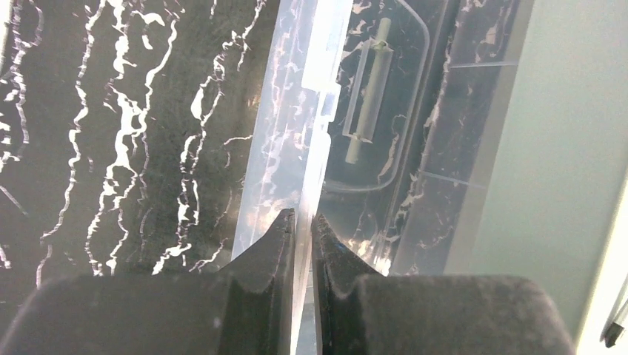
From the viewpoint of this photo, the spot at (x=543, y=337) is 3.0 centimetres away.
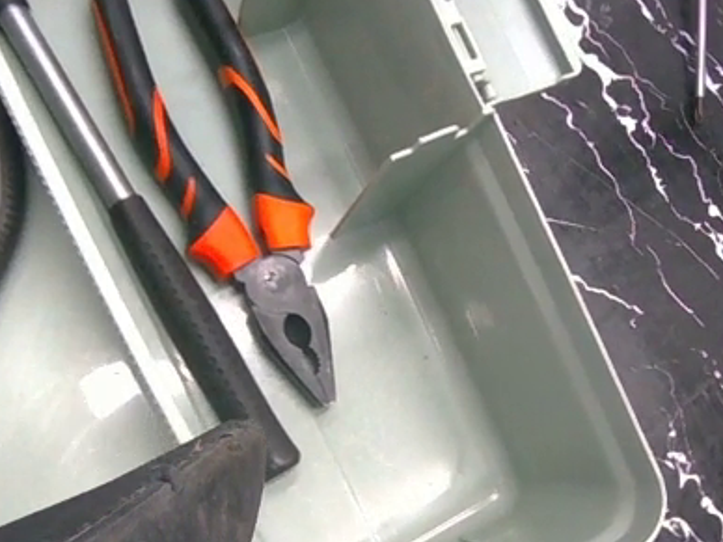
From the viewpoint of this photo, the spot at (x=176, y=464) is 12.1 centimetres away.
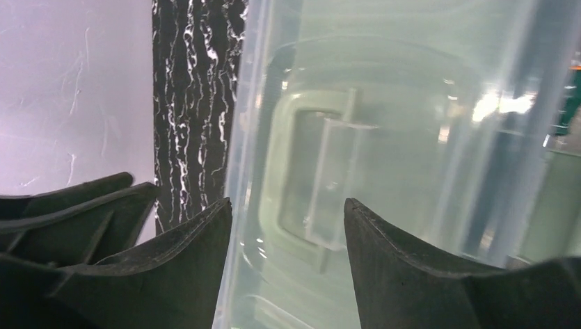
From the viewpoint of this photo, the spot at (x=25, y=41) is 47.4 centimetres away.
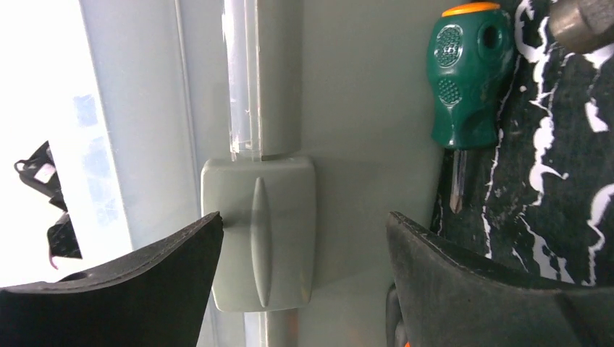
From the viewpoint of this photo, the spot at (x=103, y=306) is 6.1 centimetres away.
